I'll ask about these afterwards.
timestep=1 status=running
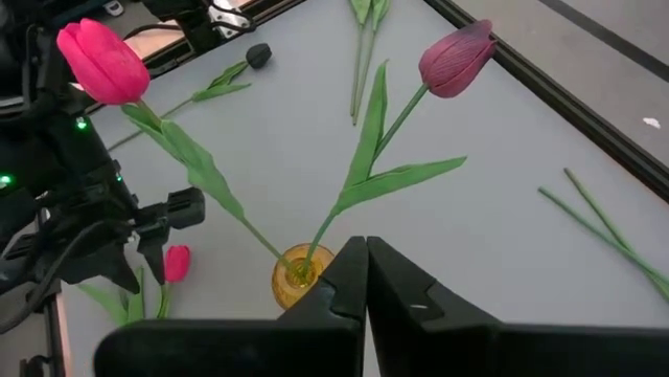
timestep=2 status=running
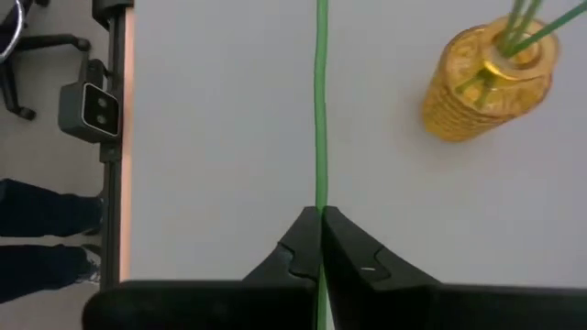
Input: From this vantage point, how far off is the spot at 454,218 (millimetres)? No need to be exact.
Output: 253
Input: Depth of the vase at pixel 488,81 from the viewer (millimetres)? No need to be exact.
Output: 186
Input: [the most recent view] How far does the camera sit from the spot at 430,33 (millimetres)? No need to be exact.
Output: 297
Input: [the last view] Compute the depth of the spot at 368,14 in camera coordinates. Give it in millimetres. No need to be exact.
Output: 310
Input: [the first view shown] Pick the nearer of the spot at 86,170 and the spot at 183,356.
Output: spot at 183,356
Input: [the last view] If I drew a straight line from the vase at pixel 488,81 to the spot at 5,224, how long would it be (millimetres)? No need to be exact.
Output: 1066
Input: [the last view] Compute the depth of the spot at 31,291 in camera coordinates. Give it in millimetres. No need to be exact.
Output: 839
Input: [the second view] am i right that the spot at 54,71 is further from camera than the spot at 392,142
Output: yes
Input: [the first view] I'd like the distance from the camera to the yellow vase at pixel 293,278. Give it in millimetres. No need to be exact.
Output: 322
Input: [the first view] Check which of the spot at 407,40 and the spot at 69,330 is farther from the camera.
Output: spot at 407,40
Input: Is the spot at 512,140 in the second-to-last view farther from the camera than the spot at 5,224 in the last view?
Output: no
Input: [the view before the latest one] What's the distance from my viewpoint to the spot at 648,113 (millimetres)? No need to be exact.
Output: 1328
